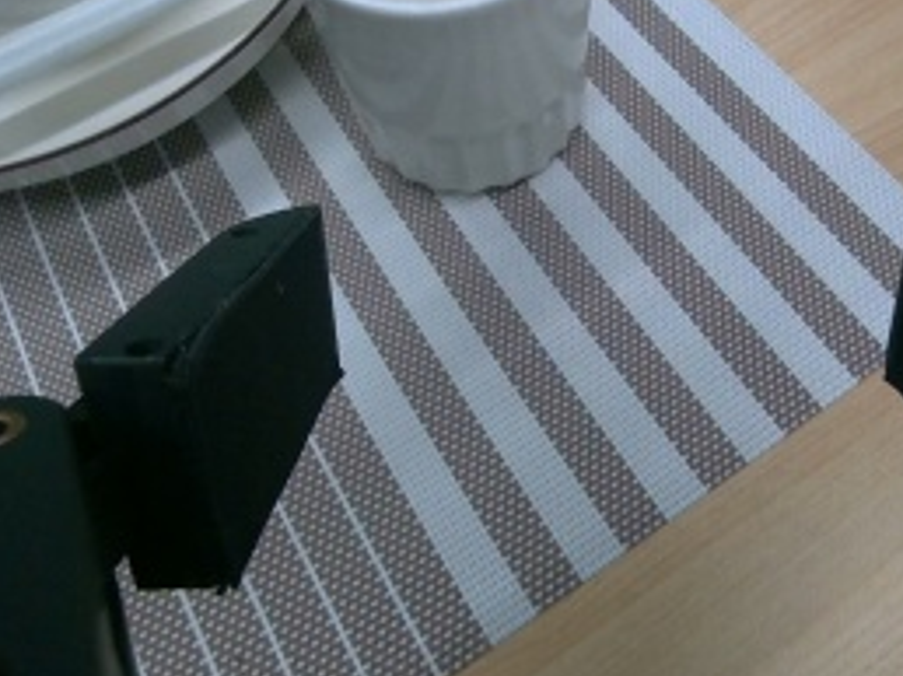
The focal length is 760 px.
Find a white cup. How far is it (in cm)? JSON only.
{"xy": [442, 15], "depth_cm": 14.3}
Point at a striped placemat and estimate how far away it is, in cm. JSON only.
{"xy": [579, 387], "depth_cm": 18.0}
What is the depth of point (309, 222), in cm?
9.6
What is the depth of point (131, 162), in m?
0.21
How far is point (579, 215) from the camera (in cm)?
20.1
